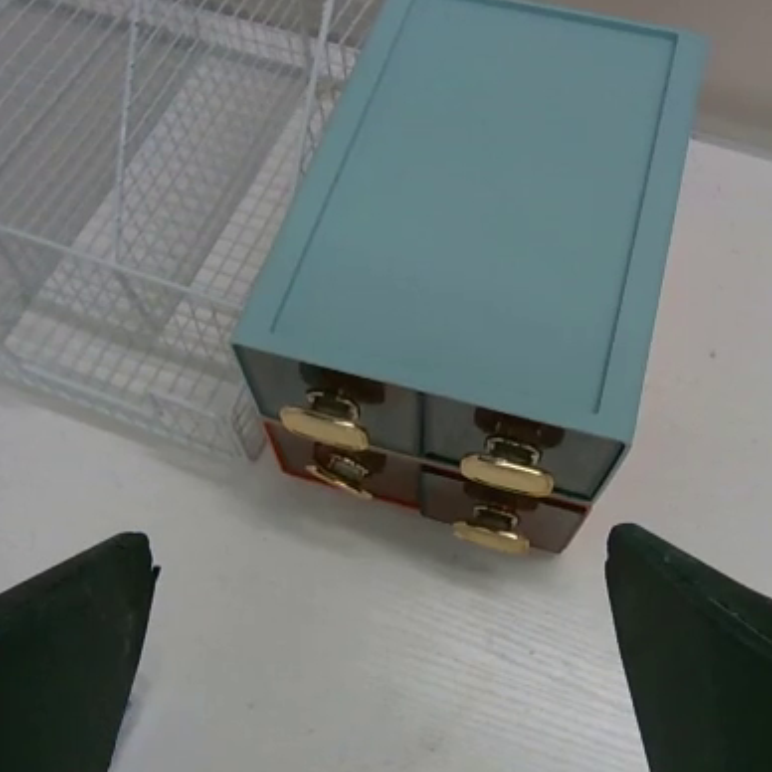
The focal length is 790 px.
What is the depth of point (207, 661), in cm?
40.6
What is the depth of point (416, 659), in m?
0.406
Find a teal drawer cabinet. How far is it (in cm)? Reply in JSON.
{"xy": [482, 199], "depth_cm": 34.4}
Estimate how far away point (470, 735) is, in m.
0.390
